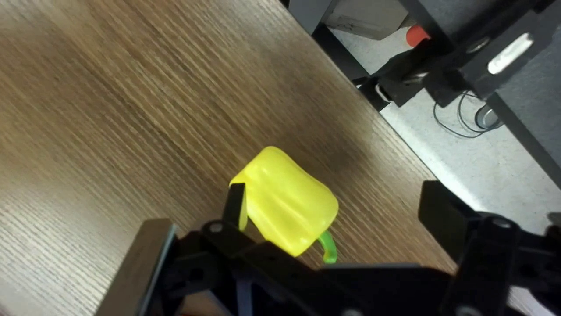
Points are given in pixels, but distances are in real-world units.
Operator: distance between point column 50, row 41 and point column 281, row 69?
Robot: 14.1 centimetres
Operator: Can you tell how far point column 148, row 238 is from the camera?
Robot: 10.4 centimetres
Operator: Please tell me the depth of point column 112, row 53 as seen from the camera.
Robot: 19.6 centimetres
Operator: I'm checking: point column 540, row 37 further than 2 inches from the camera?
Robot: yes
